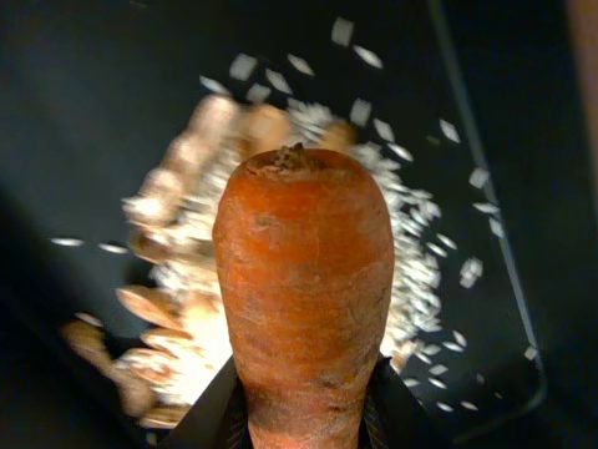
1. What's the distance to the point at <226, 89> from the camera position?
About 11.9cm.
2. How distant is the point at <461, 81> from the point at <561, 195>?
I get 4.5cm.
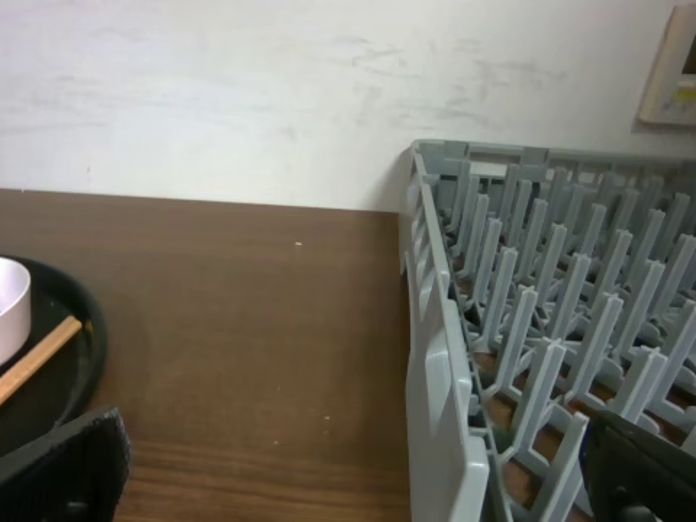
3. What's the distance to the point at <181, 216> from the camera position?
About 58.3cm.
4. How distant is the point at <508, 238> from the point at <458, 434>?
I get 41.6cm.
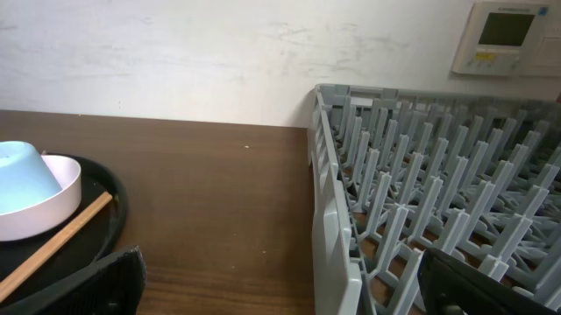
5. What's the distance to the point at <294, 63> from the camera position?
About 56.2cm.
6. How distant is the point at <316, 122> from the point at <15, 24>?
I get 60.1cm.
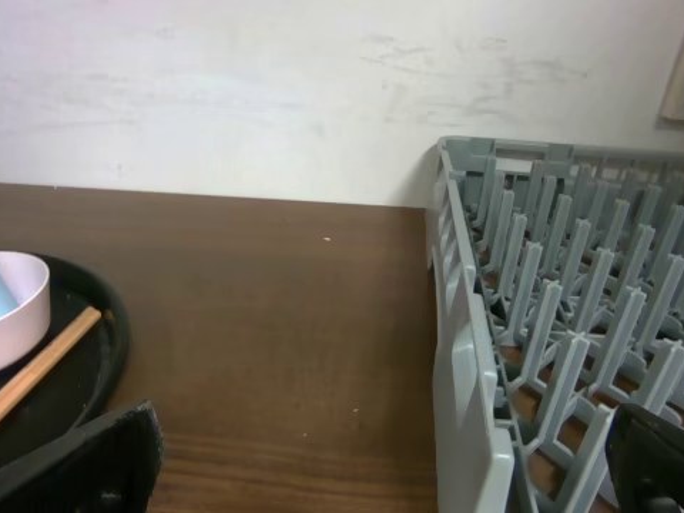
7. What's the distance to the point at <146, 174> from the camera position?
About 63.4cm.
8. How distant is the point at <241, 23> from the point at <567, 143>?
I get 41.8cm.
